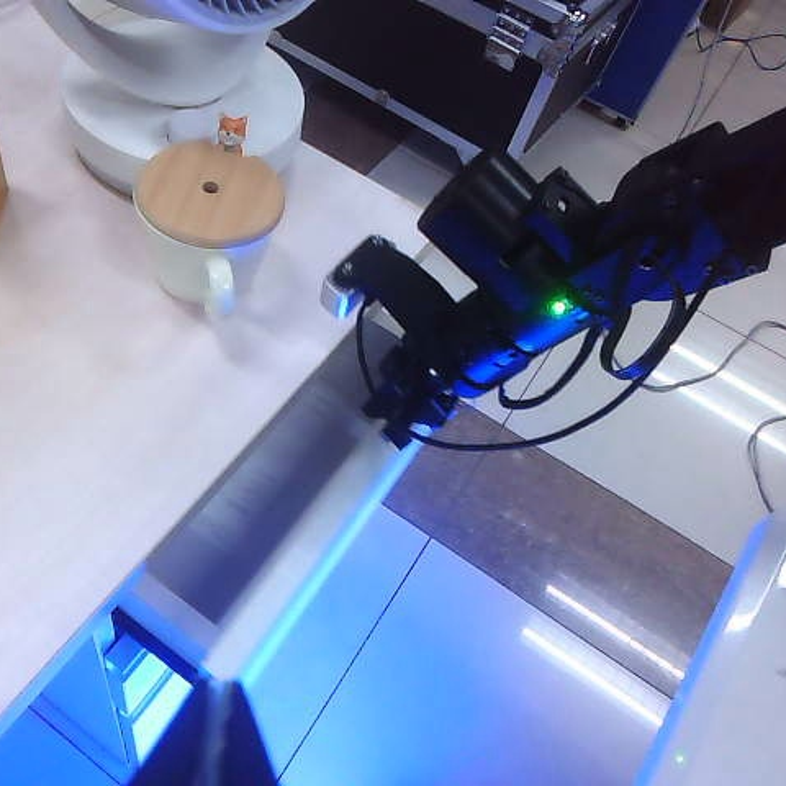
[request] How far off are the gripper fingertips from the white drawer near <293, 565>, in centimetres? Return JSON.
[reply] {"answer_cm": 40.0}
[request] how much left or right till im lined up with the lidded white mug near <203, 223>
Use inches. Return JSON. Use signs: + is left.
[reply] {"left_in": 2.1}
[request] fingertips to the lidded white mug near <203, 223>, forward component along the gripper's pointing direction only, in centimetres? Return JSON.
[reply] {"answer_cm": 42.8}
